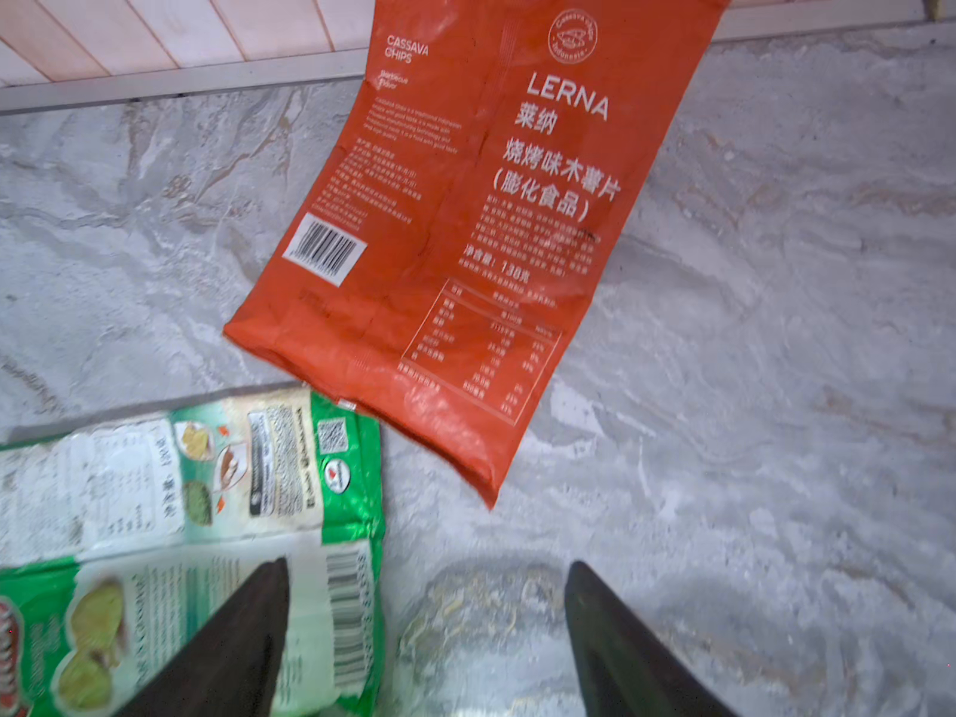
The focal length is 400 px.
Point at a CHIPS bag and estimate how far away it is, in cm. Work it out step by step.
Pixel: (419, 300)
Opposite edges: (343, 129), (609, 253)
Apparent size = √((609 - 343)² + (253 - 129)²) = 293 px
Actual size ≈ 18.8 cm
Depth = focal length × actual size / apparent size = 400 × 18.8 / 293 = 25.7 cm
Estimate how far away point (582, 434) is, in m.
0.238
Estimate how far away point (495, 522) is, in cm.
23.9
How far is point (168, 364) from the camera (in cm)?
28.9
